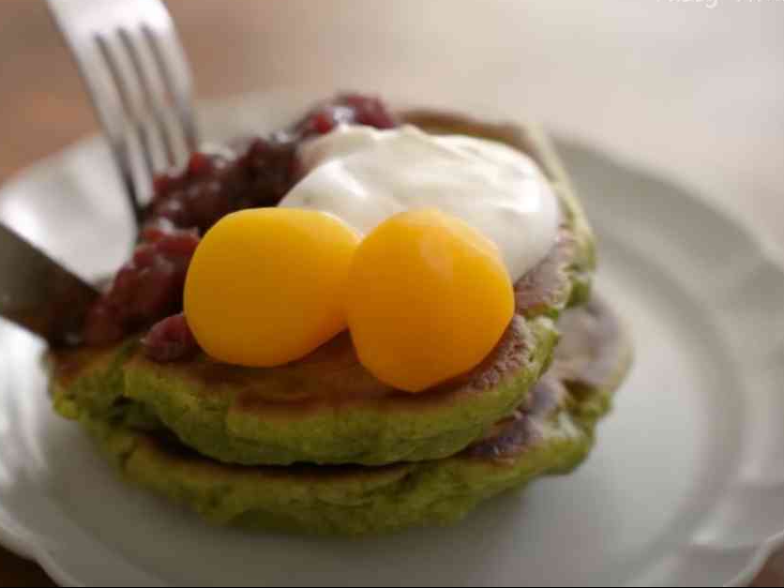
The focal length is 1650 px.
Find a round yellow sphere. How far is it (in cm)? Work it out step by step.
Location: (426, 299)
Edge pixels: (399, 386), (453, 216)
Apparent size = sqrt((453 - 399)^2 + (386 - 216)^2) = 178 px
Physical size ≈ 3.0 cm
Depth = focal length * physical size / apparent size = 1650 * 3.0 / 178 = 27.8 cm
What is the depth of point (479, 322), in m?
0.276
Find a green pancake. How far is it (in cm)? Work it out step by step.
Location: (394, 485)
Edge pixels: (128, 480), (610, 403)
Apparent size = sqrt((610 - 128)^2 + (480 - 403)^2) = 488 px
Physical size ≈ 9.1 cm
Depth = focal length * physical size / apparent size = 1650 * 9.1 / 488 = 30.8 cm
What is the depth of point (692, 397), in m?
0.343
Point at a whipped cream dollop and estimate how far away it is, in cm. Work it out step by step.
Location: (430, 181)
Edge pixels: (299, 158), (558, 213)
Apparent size = sqrt((558 - 299)^2 + (213 - 158)^2) = 265 px
Physical size ≈ 4.9 cm
Depth = focal length * physical size / apparent size = 1650 * 4.9 / 265 = 30.5 cm
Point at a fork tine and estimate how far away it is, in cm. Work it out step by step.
Location: (124, 137)
Edge pixels: (99, 34), (138, 225)
Apparent size = sqrt((138 - 99)^2 + (225 - 34)^2) = 195 px
Physical size ≈ 4.6 cm
Depth = focal length * physical size / apparent size = 1650 * 4.6 / 195 = 38.9 cm
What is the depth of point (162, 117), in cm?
39.2
